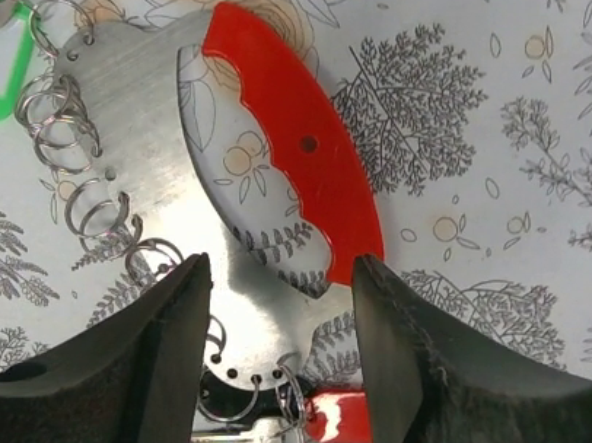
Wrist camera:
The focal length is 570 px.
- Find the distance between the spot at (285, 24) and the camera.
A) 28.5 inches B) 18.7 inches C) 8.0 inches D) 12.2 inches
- C
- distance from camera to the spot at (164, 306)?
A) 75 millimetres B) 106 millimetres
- B
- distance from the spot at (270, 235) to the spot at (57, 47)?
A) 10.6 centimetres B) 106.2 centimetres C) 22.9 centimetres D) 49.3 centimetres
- A
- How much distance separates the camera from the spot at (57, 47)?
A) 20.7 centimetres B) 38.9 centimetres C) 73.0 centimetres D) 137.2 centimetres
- A
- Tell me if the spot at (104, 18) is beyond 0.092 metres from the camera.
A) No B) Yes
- B
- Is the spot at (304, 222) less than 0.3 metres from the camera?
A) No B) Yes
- B
